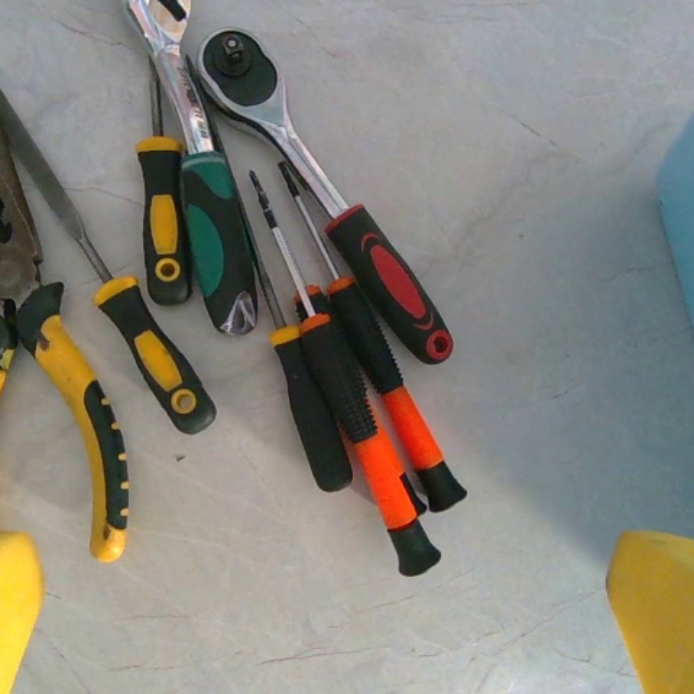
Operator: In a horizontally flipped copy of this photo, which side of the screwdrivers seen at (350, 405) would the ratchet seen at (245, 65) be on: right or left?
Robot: right
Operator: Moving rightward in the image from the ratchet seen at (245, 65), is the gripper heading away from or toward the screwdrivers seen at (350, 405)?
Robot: toward
